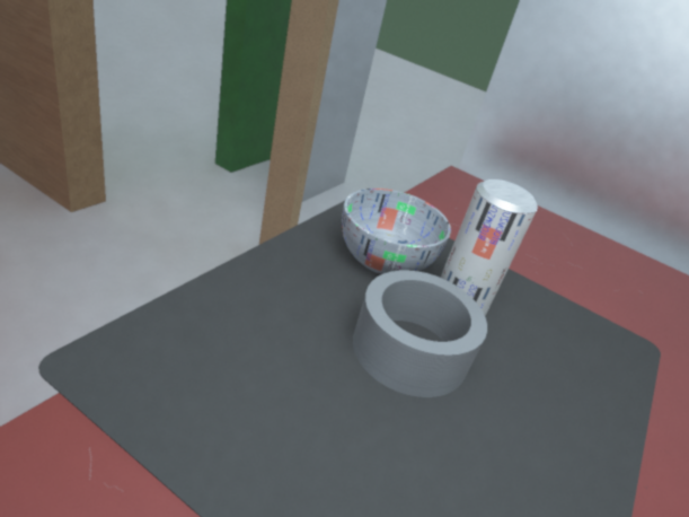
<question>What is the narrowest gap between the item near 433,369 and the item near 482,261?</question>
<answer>0.6 centimetres</answer>
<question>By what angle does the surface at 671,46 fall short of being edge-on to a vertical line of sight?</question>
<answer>0°</answer>
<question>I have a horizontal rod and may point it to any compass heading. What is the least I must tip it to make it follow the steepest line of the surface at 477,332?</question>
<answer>0°</answer>
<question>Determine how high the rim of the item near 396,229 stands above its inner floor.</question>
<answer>5.2 centimetres</answer>
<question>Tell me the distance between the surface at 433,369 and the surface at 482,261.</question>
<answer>11.0 centimetres</answer>
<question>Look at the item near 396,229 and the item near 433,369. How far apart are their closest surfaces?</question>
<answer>2.9 centimetres</answer>
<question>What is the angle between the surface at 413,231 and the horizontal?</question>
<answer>60°</answer>
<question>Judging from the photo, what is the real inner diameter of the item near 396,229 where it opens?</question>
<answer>10.6 centimetres</answer>
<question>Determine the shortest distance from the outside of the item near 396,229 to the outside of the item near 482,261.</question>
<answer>1.7 centimetres</answer>
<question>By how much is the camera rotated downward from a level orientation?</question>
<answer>34°</answer>
